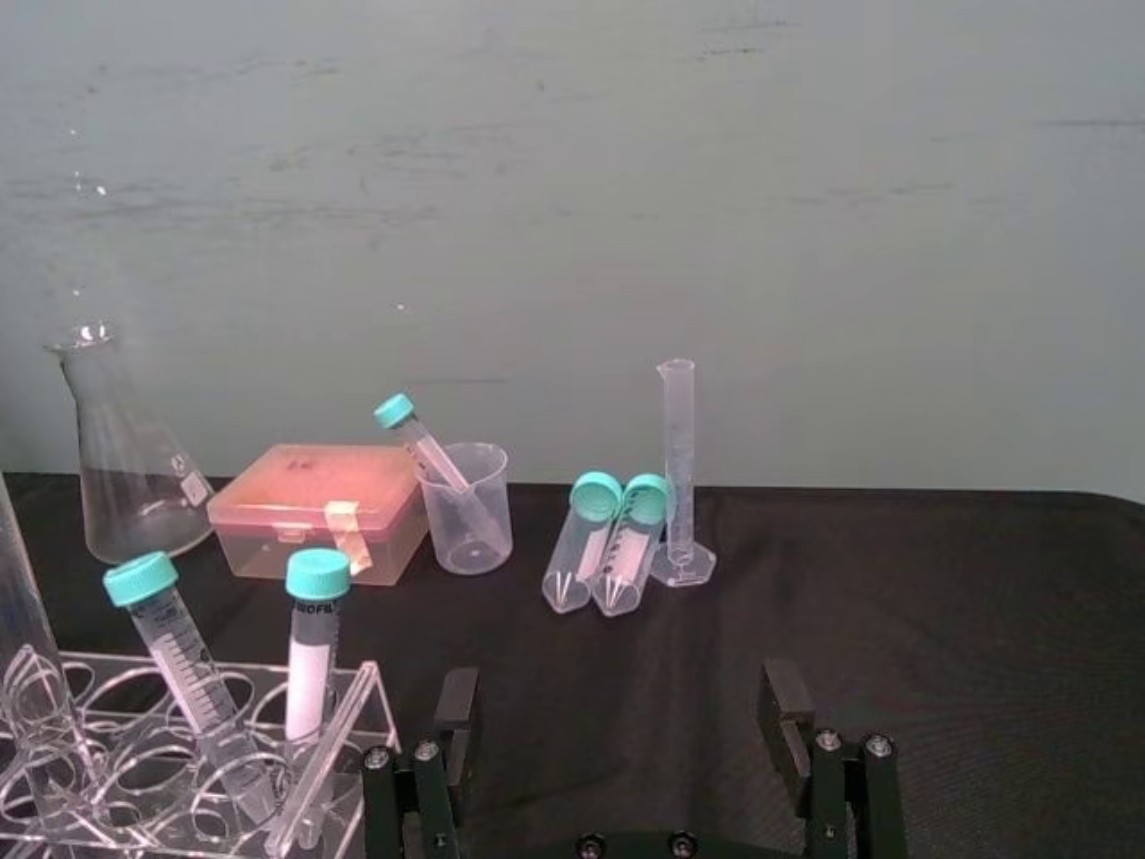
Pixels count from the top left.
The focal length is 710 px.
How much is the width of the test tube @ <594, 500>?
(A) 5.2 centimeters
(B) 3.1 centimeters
B

